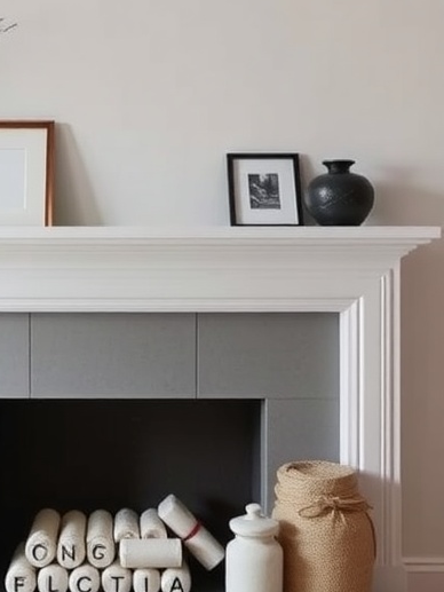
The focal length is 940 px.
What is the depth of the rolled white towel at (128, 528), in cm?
273.0
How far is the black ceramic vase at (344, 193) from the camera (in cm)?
256.4
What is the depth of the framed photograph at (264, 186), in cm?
271.1
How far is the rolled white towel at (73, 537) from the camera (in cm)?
265.8
